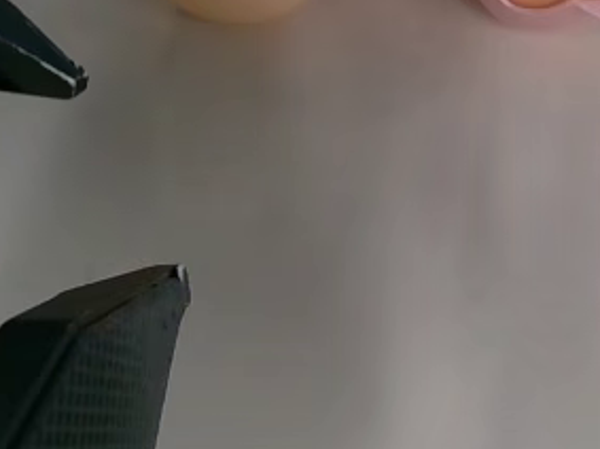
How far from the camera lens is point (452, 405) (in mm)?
179

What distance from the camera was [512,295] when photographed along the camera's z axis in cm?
19.1

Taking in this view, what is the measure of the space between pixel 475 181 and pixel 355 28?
0.053 meters

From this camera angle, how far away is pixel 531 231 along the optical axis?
0.198 meters

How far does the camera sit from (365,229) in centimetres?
19.6

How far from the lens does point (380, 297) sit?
0.189 metres

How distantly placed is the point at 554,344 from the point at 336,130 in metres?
0.073

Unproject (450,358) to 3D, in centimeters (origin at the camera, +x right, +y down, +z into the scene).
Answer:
(3.3, 3.0, 18.4)

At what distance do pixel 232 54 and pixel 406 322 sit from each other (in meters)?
0.081

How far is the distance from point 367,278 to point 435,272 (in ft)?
0.052

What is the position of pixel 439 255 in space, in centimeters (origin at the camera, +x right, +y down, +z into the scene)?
(3.3, 0.7, 19.4)

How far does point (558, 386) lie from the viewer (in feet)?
0.597

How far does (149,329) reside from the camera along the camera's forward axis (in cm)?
9.3

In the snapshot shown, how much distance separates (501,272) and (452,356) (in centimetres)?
2.4

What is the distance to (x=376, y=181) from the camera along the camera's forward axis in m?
0.201

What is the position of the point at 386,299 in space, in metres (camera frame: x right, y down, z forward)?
(0.020, 0.017, 0.189)

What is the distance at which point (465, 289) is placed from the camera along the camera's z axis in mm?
191

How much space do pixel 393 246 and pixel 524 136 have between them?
0.048m
